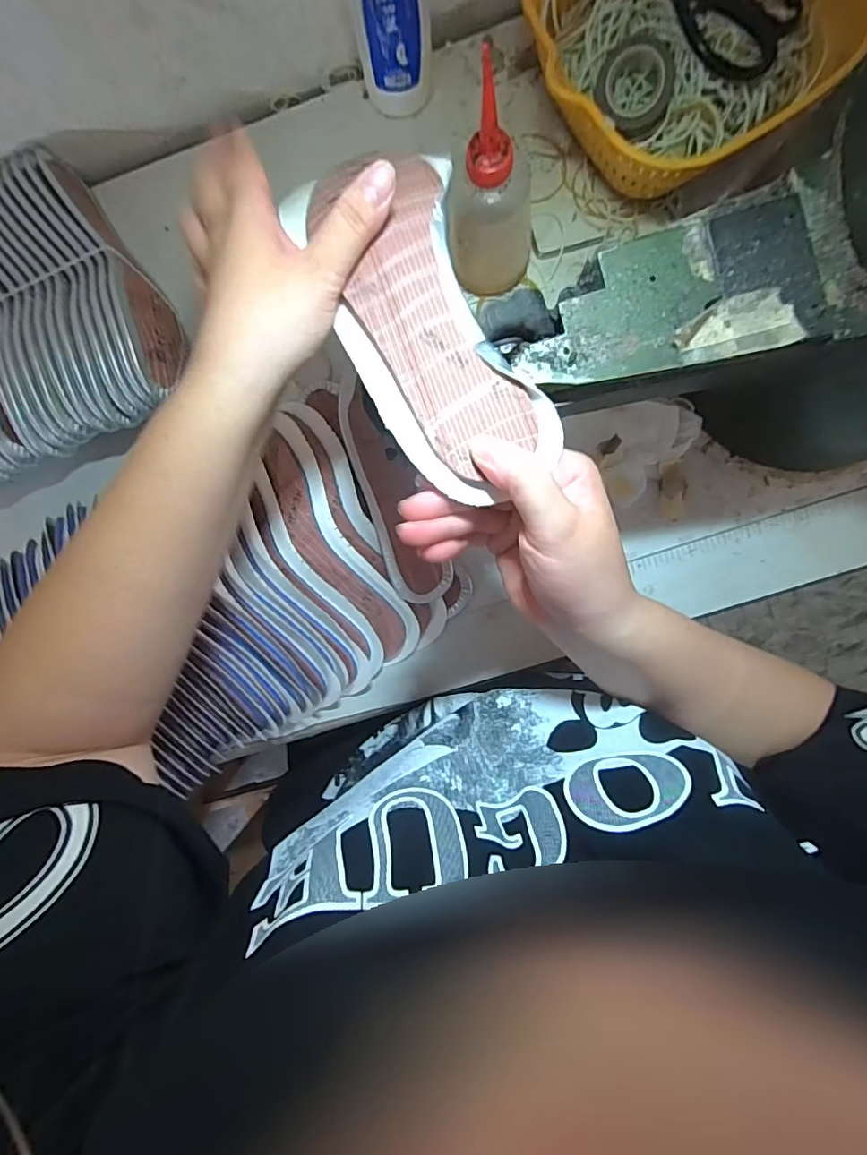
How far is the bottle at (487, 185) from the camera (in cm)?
36.1
